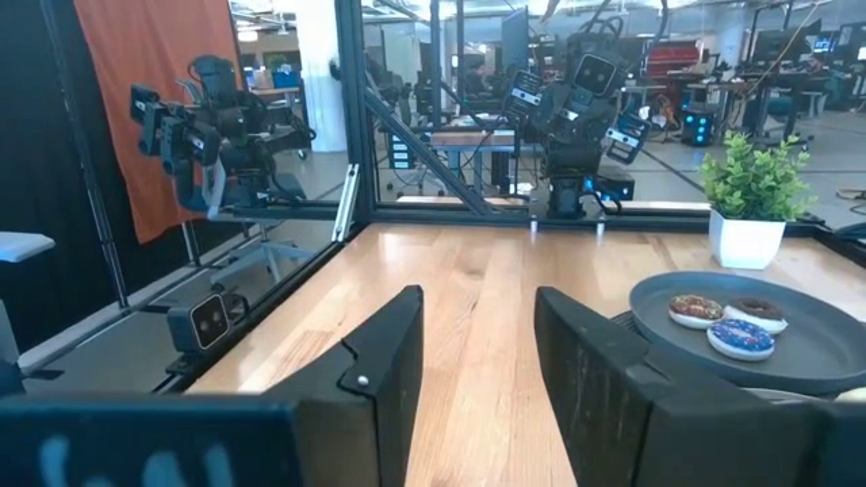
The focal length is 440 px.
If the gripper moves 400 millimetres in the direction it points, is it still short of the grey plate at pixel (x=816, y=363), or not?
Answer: nope
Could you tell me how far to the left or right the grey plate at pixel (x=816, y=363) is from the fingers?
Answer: 32.1 centimetres to the right
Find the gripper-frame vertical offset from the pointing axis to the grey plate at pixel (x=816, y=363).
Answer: 17.3 centimetres down
